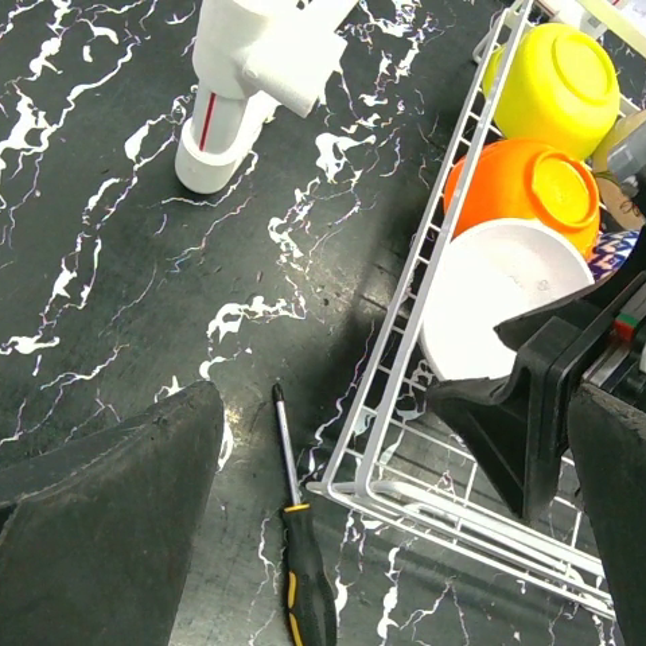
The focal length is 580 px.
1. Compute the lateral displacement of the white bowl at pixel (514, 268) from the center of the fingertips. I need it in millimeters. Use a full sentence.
The off-center distance of the white bowl at pixel (514, 268) from the gripper centerline is 72 mm to the right.
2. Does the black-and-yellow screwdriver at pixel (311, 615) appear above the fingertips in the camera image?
No.
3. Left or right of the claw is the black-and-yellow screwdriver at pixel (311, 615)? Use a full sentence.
The side of the gripper that the black-and-yellow screwdriver at pixel (311, 615) is on is the left.
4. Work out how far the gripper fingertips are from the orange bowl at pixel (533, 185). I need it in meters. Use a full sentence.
The orange bowl at pixel (533, 185) lies roughly 0.245 m from the fingertips.
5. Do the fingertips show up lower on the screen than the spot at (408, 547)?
No.
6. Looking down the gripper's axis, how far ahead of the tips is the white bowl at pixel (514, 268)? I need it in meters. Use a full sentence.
Projected onto the approach axis, the distance from the fingertips to the white bowl at pixel (514, 268) comes to 0.179 m.
